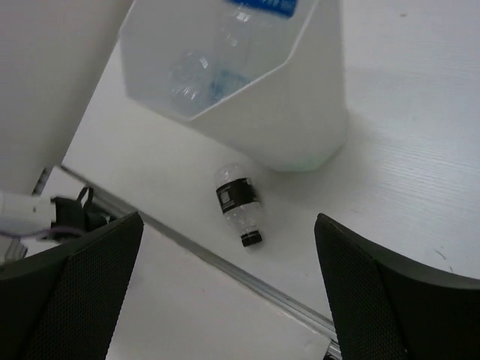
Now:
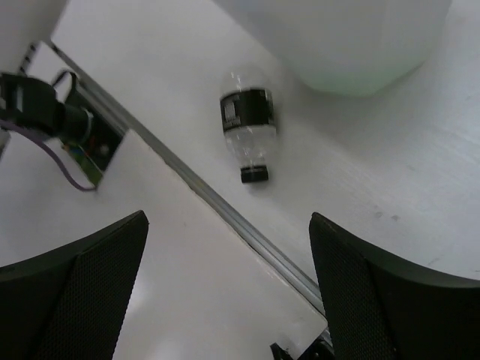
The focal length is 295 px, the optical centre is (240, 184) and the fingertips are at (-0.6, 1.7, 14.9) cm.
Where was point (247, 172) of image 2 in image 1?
[245, 238]
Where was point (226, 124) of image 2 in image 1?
[224, 207]
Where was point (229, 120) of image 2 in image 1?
[225, 203]
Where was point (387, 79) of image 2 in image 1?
[324, 159]
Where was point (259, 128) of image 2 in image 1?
[248, 205]
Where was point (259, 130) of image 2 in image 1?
[248, 206]
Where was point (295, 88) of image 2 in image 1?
[265, 173]
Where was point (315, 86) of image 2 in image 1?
[278, 169]
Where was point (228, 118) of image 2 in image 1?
[224, 202]
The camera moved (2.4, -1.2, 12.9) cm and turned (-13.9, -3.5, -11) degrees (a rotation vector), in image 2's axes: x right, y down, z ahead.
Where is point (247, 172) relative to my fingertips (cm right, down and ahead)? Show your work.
In image 1: (245, 238)
Lens distortion: small, but the point shifts too little to triangulate reliably
Depth ≈ 34.3 cm
Right of the camera = (x − centre x) × depth ÷ focal length = (247 − 240) × 34.3 ÷ 295 = 0.8 cm
Down from the camera = (y − centre y) × depth ÷ focal length = (172 − 184) × 34.3 ÷ 295 = -1.4 cm
From the fingertips = (right, down, depth) − fingertips = (0.8, -1.4, 34.3) − (-0.6, 1.7, 14.9) = (1.4, -3.1, 19.4) cm
Between the fingers? no
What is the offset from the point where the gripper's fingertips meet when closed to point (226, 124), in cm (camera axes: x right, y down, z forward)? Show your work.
In image 1: (224, 207)
Lens distortion: small
Without the rotation = (224, 207) rotated by (13.9, 3.5, 11) degrees = (245, 134)
Parallax in x = 245 − 226 = 19 px
Pixels from centre = 245 − 240 = 5 px
Depth = (focal length × move right − pixels from centre × move ahead) ÷ parallax = (295 × 2.4 − 5 × 12.9) ÷ 19 = (708 − 64.5) ÷ 19 = 643.5 ÷ 19 = 33.9 cm
Right of the camera = (x − centre x) × depth ÷ focal length = (226 − 240) × 33.9 ÷ 295 = -1.6 cm
Down from the camera = (y − centre y) × depth ÷ focal length = (124 − 184) × 33.9 ÷ 295 = -6.9 cm
From the fingertips = (right, down, depth) − fingertips = (-1.6, -6.9, 33.9) − (-0.6, 1.7, 14.9) = (-1.0, -8.6, 19.0) cm
Between the fingers? no
